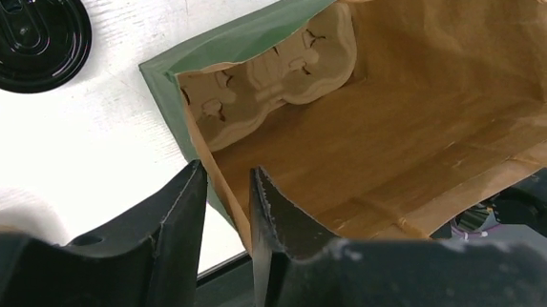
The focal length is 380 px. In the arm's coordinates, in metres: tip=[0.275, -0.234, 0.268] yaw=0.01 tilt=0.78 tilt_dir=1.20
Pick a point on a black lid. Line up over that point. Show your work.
Black lid: pixel (17, 24)
Where the gripper would land: (152, 103)
Offset right in the picture ≈ -0.103 m
Offset up in the picture ≈ 0.069 m
Picture right, in the arm's axes = (cos(yaw), sin(yaw)) = (cos(0.01), sin(0.01)) = (1.000, 0.010)
Picture up, in the arm's axes = (-sin(yaw), cos(yaw)) = (-0.010, 1.000)
Move = offset right × picture right + offset up × picture up = -0.103 × (1.000, 0.010) + 0.069 × (-0.010, 1.000) = (-0.104, 0.068) m
New position = tip + move = (0.275, -0.234) + (-0.104, 0.068) = (0.171, -0.166) m
Distance to move = √((-0.104)² + 0.068²) = 0.124 m
Lined up before the move (within 0.02 m)? 0.124 ≥ 0.02, so no
